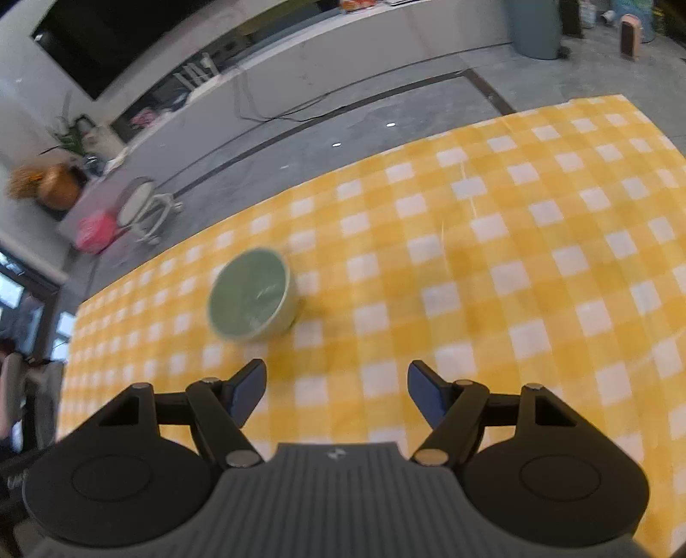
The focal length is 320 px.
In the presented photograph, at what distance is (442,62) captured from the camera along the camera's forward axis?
1109 mm

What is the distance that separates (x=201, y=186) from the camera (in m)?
1.38

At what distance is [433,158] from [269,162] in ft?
3.31

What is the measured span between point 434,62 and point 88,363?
1.61m

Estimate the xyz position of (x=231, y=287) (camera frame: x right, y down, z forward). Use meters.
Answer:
(-0.110, -0.002, 0.321)

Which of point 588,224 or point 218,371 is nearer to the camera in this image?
point 588,224

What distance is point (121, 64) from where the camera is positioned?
1039 mm

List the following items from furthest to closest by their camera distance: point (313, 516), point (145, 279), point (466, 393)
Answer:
point (145, 279) > point (466, 393) > point (313, 516)

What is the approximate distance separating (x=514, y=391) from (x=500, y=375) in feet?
0.06

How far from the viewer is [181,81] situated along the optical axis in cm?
127.9

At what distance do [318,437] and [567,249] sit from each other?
279 millimetres

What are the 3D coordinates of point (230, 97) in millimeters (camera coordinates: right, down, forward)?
(-501, -889, 1243)

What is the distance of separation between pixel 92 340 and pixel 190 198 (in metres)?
1.05

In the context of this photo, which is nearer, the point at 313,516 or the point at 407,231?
the point at 313,516

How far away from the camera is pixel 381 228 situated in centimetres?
32.8

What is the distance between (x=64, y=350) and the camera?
148.7 cm

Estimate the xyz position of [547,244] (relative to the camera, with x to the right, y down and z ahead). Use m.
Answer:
(0.191, -0.041, 0.246)

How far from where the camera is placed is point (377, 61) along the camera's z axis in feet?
3.83

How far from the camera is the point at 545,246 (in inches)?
9.67

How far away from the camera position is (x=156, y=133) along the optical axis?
131.8 cm

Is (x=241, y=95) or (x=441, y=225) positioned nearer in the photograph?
(x=441, y=225)

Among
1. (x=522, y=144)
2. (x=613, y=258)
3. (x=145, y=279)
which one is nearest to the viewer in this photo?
(x=613, y=258)

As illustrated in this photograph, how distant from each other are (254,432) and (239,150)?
1410 mm
